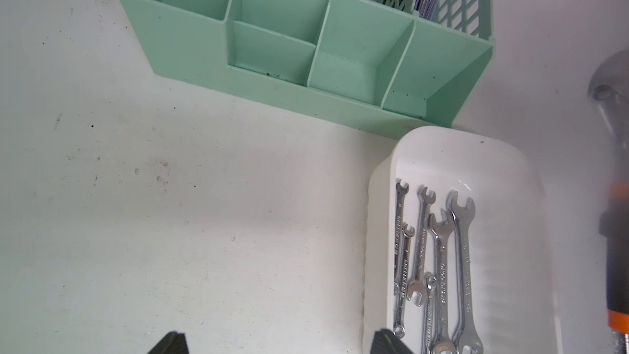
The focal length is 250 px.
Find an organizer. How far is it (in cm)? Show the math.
Position in the image: (294, 45)
Endpoints: (147, 58), (491, 58)
Apparent size = 491 - 147 = 344 px
Actual size: about 33.4 cm
Distance = focal length * actual size / apparent size = 250 * 33.4 / 344 = 24.3 cm
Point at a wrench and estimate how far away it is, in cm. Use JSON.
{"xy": [463, 214], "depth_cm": 29.6}
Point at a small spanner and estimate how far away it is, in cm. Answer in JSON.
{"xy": [416, 284], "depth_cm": 27.1}
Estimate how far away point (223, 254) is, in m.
0.247
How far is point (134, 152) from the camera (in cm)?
25.1
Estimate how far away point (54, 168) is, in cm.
23.7
